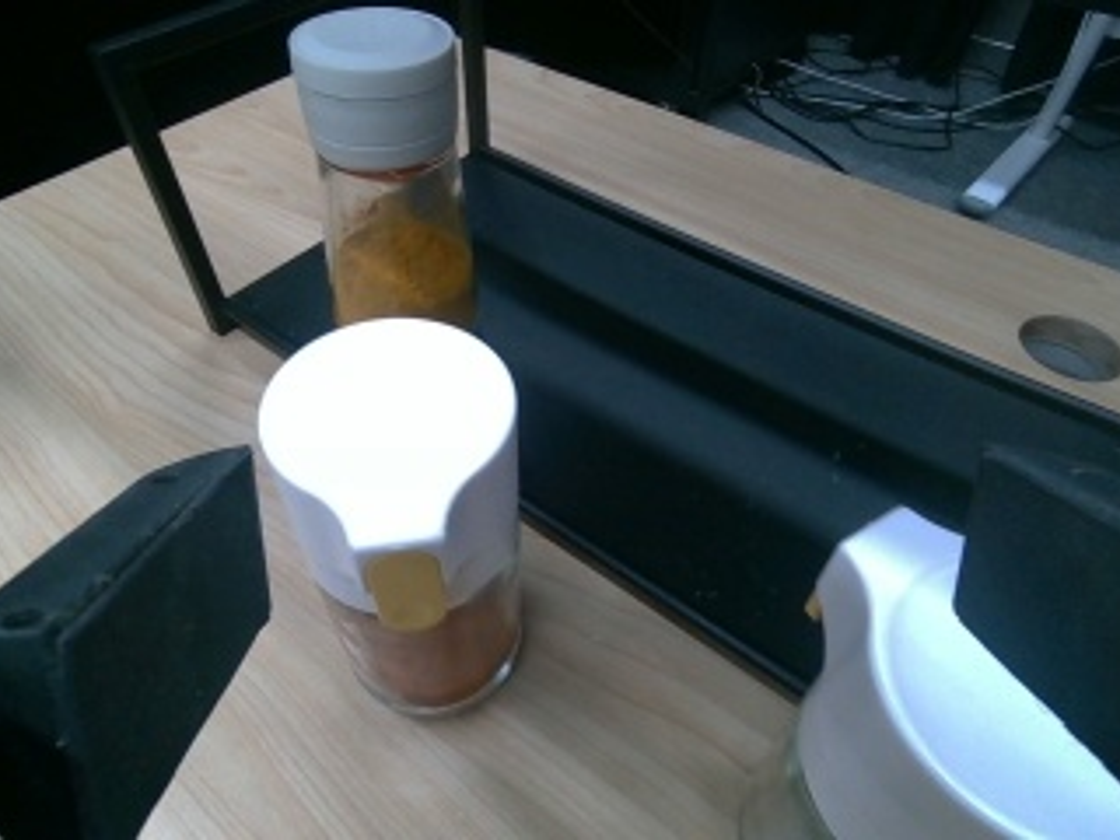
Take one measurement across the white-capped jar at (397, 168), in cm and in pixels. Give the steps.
Actual span ≈ 4.9 cm
Edge pixels: (323, 174), (456, 164)
Span in pixels = sqrt((456 - 323)^2 + (174 - 164)^2) = 133 px
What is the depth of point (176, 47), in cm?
29.9
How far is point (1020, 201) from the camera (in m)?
1.600
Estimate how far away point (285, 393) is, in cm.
17.7
